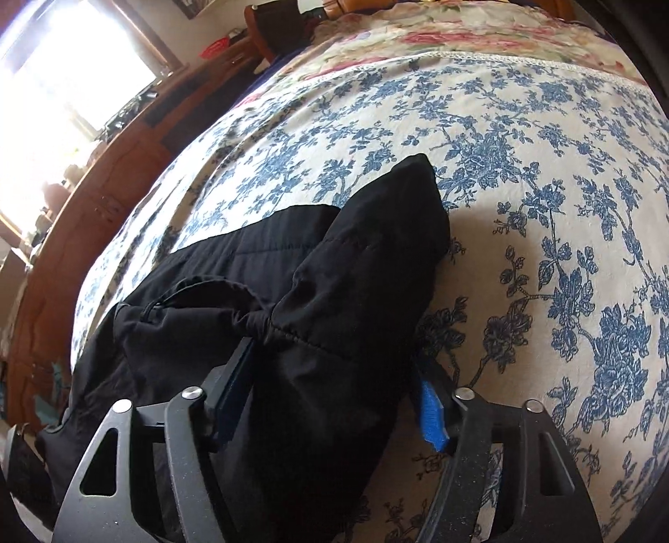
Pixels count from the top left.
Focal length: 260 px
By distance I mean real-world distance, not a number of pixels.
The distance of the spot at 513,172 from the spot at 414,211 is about 4.2 inches.
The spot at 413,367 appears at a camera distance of 3.7 inches.
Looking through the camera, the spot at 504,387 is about 3.5 inches away.
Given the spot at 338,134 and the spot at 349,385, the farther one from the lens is the spot at 338,134.
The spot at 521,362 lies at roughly 3.6 inches from the camera.
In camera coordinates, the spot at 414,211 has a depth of 4.6 inches.
